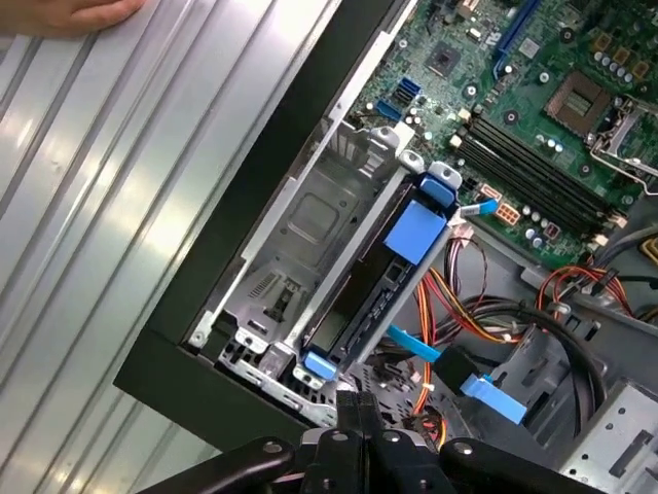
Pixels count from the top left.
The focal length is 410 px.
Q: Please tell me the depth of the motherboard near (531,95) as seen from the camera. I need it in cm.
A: 32 cm.
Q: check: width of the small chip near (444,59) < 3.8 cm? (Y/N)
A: Y
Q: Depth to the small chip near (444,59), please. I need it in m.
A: About 0.32 m from the camera.
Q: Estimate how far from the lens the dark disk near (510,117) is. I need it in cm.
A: Roughly 32 cm from the viewpoint.
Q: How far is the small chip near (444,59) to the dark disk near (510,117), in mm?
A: It comes to 71 mm.
